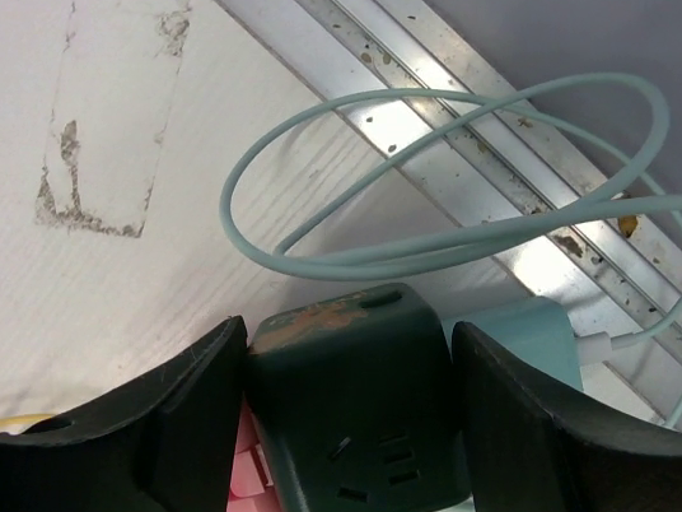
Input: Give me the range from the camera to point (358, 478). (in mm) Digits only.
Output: 132
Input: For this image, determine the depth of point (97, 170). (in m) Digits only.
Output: 0.191
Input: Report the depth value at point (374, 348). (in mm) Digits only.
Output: 128
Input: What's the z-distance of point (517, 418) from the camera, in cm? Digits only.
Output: 8.7
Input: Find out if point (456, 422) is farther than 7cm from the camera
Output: Yes.
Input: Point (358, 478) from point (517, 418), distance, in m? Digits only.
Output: 0.060
